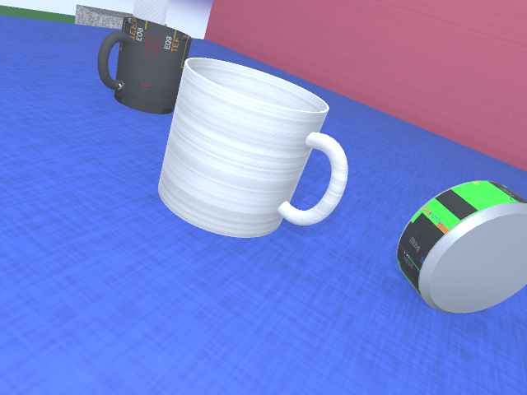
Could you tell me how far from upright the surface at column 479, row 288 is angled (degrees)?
0
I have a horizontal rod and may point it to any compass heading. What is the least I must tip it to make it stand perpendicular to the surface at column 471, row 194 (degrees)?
57
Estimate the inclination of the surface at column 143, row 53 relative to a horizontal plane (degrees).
89
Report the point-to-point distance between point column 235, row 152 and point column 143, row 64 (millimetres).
214
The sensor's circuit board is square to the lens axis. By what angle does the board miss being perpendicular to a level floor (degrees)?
26
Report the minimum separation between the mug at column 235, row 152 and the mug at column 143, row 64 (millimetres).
119
